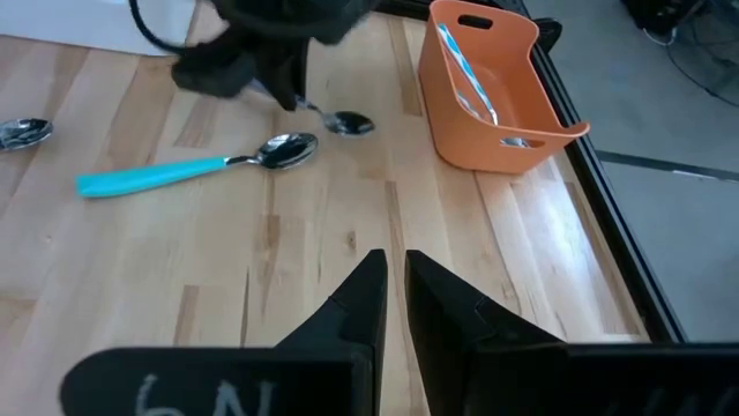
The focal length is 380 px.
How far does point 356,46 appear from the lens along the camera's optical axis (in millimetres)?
474

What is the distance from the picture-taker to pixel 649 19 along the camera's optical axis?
8.888 feet

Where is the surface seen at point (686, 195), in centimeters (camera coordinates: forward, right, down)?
(183.9, 158.8, -4.5)

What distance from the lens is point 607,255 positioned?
1.254ft

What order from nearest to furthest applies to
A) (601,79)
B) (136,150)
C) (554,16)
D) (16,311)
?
1. (16,311)
2. (136,150)
3. (601,79)
4. (554,16)

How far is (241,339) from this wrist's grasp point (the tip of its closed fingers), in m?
0.197

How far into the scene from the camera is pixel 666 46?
105.91 inches

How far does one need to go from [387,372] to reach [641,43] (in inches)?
131.02

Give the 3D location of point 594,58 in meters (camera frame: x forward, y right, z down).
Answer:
(2.378, 1.458, -0.939)

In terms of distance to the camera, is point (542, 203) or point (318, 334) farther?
point (542, 203)

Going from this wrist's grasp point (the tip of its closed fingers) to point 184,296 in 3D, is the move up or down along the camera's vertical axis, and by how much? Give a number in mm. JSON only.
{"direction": "down", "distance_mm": 47}

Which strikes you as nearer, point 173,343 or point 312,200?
point 173,343

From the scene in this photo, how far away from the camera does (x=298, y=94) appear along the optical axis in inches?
14.39

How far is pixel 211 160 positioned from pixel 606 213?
0.401m

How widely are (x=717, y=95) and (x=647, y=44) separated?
0.563 m

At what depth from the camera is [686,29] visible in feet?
9.310

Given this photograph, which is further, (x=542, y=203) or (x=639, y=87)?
(x=639, y=87)

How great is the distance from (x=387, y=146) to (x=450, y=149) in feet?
0.214

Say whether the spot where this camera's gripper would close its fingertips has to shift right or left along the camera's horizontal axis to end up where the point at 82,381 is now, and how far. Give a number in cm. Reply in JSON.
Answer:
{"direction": "left", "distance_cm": 3.7}

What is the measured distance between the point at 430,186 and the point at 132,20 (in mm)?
325

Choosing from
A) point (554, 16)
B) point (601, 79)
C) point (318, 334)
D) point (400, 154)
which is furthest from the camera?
point (554, 16)

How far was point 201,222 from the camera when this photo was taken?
0.302 metres

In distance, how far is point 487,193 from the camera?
0.390 metres

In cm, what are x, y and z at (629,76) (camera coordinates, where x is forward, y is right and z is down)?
(235.7, 167.4, -81.4)

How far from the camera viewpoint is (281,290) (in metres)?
0.287

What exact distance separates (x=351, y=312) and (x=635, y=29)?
3614 mm

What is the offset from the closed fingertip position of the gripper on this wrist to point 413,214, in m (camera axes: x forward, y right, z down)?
(0.246, 0.034, -0.010)
